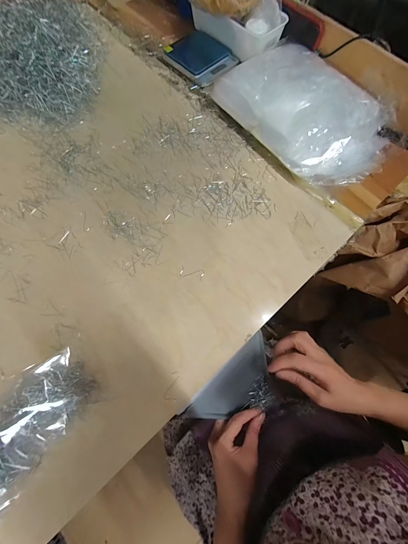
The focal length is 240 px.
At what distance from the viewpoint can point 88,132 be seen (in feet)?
1.407

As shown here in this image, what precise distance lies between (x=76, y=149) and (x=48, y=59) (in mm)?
171

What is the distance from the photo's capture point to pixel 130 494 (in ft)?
2.796

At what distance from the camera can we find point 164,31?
517 mm

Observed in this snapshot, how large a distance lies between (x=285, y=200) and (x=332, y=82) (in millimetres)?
207

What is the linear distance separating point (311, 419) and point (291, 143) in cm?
44.4

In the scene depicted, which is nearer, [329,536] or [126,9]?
[329,536]

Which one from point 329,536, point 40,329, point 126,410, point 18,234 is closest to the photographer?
point 329,536

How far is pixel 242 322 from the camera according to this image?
1.085 ft

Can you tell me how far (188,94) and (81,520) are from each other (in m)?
1.266

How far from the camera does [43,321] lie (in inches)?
12.77

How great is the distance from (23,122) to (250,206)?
0.439 meters

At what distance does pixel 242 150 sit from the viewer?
0.422 m

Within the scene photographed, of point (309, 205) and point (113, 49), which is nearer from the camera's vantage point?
point (309, 205)

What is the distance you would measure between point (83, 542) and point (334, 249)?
1162 millimetres

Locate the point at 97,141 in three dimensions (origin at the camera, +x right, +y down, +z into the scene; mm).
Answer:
(-190, -232, 422)

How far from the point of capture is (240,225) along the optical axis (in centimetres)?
37.9

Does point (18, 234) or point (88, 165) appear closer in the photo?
point (18, 234)

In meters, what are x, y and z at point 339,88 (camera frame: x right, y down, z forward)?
(0.220, -0.296, 0.383)

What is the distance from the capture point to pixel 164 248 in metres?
0.361

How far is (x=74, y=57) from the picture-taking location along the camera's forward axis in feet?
1.436

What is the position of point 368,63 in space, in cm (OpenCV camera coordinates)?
(27.4, -34.8, 39.4)

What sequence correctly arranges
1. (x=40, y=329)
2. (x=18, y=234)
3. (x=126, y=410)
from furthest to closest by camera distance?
(x=18, y=234) > (x=40, y=329) > (x=126, y=410)
